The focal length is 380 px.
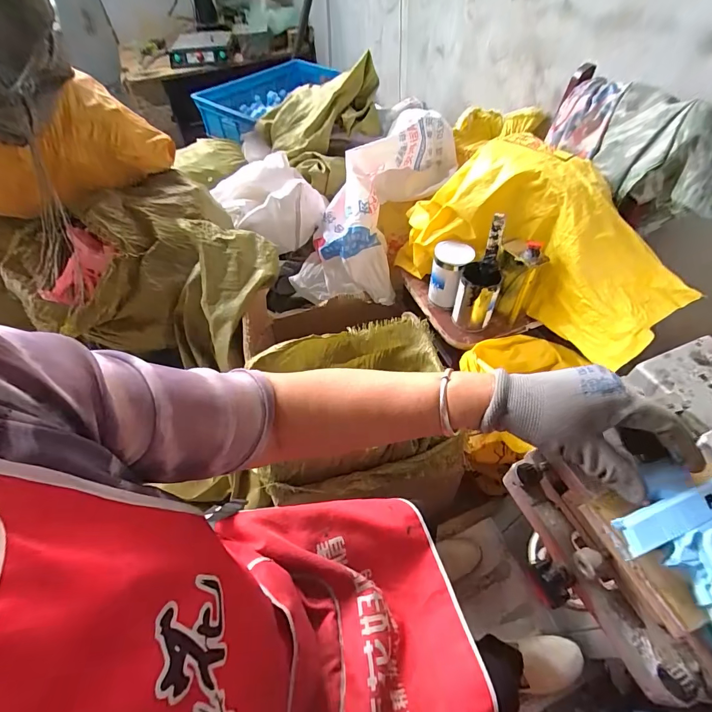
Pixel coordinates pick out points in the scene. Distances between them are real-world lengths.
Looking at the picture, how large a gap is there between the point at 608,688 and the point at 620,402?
38.90 inches

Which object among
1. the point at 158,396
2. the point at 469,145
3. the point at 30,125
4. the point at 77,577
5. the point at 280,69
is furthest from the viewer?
the point at 280,69

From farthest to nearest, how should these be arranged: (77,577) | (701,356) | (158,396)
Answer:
(701,356)
(158,396)
(77,577)

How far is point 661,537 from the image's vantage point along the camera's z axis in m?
0.257

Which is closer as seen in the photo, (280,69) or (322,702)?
(322,702)

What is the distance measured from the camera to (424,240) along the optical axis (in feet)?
3.514

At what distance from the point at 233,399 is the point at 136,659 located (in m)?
0.164

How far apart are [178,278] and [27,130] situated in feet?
1.426

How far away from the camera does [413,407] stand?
1.071 feet

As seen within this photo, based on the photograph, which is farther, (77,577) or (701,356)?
(701,356)

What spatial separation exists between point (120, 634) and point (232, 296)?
0.822 m

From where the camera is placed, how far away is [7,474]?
0.567 feet

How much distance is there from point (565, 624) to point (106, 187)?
1553mm

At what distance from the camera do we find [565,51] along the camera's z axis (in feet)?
3.627

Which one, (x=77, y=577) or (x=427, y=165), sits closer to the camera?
(x=77, y=577)

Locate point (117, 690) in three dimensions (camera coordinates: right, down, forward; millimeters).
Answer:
(-111, 156, 178)

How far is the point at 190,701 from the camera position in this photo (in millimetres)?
209

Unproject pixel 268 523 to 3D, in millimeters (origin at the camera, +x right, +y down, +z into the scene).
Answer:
(-123, 235, 535)

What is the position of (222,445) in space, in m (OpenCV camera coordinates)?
(-0.103, 0.069, 0.295)

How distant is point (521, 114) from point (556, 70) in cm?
14.4

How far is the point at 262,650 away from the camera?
1.020 ft

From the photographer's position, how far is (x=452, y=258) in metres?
0.995

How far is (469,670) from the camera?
19.22 inches
